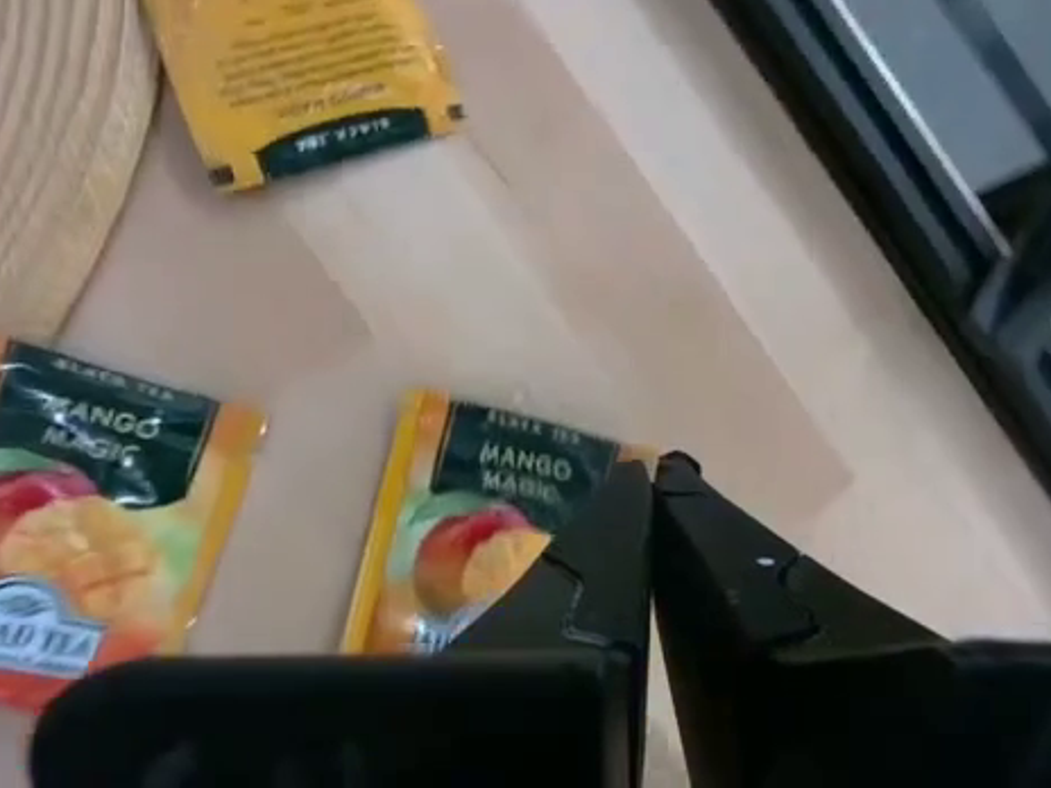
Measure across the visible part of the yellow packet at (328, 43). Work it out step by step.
True size ≈ 6.5 cm
Opposite edges: (174, 86), (423, 18)
Apparent size = sqrt((423 - 174)^2 + (86 - 18)^2) = 258 px
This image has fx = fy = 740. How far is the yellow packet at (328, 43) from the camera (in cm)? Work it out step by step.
Depth = focal length * true size / apparent size = 740 * 6.5 / 258 = 18.6 cm
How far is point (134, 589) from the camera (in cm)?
16.7
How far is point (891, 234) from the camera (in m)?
0.234
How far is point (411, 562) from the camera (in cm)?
18.7
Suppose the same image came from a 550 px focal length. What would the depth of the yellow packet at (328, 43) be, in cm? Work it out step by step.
Depth = focal length * true size / apparent size = 550 * 6.5 / 258 = 13.9 cm
